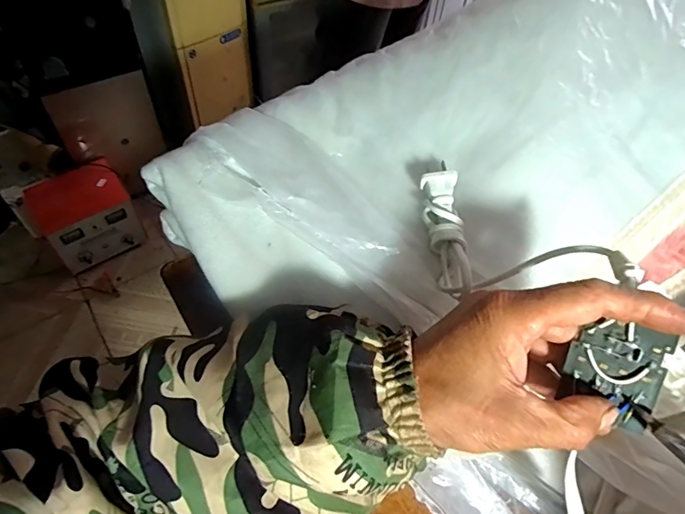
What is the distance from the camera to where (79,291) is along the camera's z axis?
1243 millimetres

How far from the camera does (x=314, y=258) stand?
327 mm

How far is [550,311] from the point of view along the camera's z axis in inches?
8.89

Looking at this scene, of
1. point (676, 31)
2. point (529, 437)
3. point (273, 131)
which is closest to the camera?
point (529, 437)

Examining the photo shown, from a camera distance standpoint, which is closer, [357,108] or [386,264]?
[386,264]

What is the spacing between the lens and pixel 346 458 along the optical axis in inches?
8.95

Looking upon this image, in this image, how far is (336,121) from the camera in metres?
0.388

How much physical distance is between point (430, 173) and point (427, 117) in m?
0.069

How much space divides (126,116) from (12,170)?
0.347 m

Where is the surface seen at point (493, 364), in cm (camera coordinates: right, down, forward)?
(7.4, 5.4, 22.7)

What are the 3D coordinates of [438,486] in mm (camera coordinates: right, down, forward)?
(67, 164, 322)

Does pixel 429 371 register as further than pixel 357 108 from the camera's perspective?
No

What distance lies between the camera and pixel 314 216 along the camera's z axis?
1.069 ft

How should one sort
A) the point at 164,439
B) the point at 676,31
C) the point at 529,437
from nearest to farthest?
1. the point at 529,437
2. the point at 164,439
3. the point at 676,31

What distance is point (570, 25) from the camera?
1.357 ft

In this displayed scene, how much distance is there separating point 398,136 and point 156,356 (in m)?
0.262

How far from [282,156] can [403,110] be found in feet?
0.388

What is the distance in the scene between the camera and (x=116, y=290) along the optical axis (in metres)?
1.245

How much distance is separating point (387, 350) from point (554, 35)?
333mm

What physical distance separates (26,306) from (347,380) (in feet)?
4.408

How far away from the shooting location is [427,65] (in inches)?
15.69

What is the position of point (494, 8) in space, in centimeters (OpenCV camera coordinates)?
(14.2, -23.5, 43.1)

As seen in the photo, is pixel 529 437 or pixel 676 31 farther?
pixel 676 31
